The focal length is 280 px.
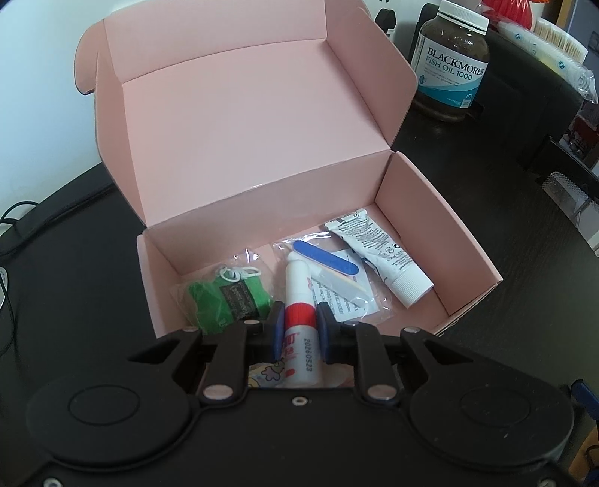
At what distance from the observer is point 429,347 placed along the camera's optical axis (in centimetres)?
8.1

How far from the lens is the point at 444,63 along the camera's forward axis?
0.250m

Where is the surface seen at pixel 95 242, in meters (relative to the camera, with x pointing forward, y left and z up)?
(0.195, 0.177, 0.002)

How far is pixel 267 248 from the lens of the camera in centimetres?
19.5

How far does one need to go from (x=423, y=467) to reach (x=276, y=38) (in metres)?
0.227

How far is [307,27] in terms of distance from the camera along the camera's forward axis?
0.160 meters

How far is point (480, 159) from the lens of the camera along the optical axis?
0.286 m

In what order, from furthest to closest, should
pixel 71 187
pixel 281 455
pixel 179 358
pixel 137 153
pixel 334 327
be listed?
1. pixel 71 187
2. pixel 137 153
3. pixel 334 327
4. pixel 179 358
5. pixel 281 455

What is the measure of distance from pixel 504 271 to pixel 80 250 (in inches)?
14.76

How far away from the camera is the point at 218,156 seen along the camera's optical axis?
14.2 centimetres

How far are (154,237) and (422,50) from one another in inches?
14.01

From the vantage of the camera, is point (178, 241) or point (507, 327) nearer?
point (178, 241)

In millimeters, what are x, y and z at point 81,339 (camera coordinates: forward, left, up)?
(151, 162, -70)

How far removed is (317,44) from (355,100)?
0.058m

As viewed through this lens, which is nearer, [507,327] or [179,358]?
[179,358]

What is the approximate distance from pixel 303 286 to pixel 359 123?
10.7 cm

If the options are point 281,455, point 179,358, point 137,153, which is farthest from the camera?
point 137,153

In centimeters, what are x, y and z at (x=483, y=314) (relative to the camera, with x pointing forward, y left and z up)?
(18.0, -14.3, -5.4)

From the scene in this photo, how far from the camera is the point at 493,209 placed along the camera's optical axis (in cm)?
24.1

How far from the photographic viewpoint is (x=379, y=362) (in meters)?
0.070

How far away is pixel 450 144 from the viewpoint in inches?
11.60

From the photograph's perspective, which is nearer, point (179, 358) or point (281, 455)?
point (281, 455)

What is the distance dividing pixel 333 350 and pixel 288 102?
139 mm
